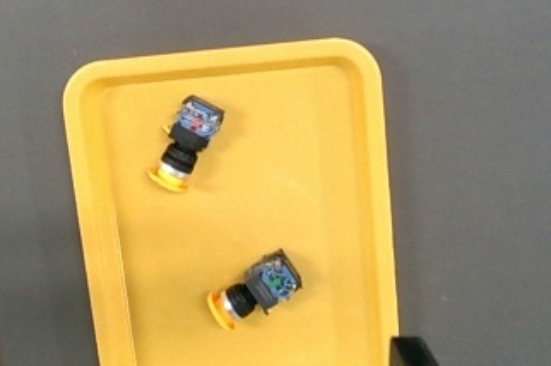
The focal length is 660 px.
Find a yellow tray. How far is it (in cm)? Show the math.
Location: (291, 177)
Edges: (84, 252), (390, 224)
Size in the image = √((390 - 84)² + (252 - 224)²) = 307 px
Actual size ≈ 26.5 cm
Distance = focal length × actual size / size in the image = 660 × 26.5 / 307 = 57.0 cm
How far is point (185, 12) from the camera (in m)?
0.568
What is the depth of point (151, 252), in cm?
60.3
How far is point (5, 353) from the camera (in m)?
0.636
